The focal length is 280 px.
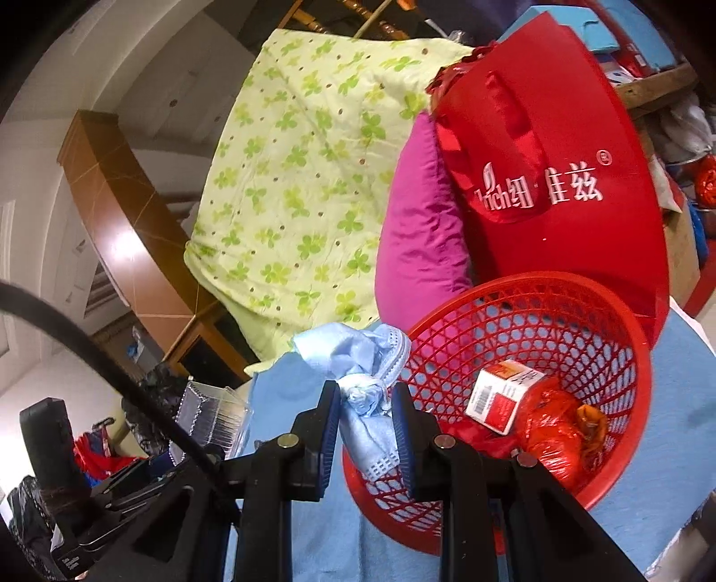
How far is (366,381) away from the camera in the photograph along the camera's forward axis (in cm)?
12.7

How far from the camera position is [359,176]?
81.8cm

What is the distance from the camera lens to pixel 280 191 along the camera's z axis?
1.043 metres

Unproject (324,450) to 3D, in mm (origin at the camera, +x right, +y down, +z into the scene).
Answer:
(-12, 42, 79)

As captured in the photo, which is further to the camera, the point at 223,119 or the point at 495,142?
the point at 223,119

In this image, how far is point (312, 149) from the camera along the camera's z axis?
37.99 inches

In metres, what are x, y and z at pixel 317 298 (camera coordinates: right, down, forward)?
(-0.175, -0.067, 1.053)

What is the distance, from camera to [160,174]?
2185 mm

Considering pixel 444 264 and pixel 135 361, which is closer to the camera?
pixel 444 264

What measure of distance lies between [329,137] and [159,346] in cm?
129.0

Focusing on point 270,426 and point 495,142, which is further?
point 270,426

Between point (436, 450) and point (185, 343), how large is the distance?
53.99 inches

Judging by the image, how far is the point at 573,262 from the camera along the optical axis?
0.227 metres

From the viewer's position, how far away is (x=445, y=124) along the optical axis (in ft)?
0.991

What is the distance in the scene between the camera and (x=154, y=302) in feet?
3.541

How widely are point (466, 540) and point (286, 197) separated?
119.4cm

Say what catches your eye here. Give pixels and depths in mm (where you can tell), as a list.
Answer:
- red mesh basket [617,340]
- red-and-white carton [500,394]: 203 mm
- crumpled light-blue cloth [358,358]: 137 mm

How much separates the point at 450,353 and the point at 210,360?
3.996 feet
